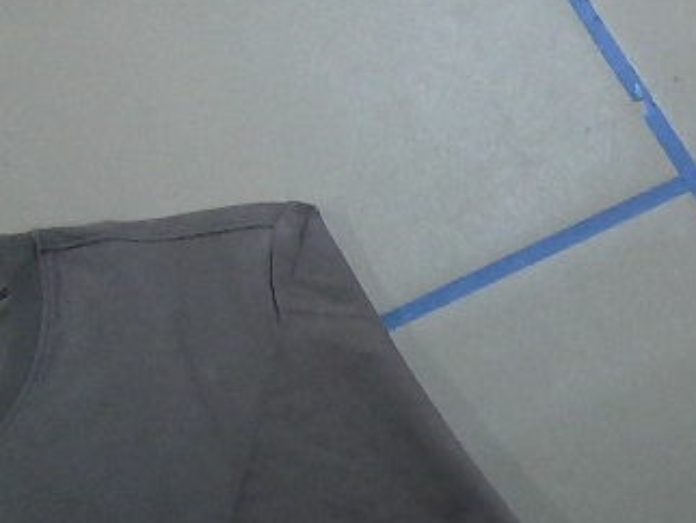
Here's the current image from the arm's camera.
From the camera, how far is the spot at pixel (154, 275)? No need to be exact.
That's 21 in.

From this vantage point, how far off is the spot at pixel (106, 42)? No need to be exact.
The depth is 24 in.

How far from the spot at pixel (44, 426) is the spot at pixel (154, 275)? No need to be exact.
Estimated: 4 in.

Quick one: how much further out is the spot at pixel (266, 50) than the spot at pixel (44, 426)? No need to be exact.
Roughly 3 in.

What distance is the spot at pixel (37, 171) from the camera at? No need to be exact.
Somewhere near 23 in.

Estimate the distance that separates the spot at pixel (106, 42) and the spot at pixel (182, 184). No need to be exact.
About 5 in apart.

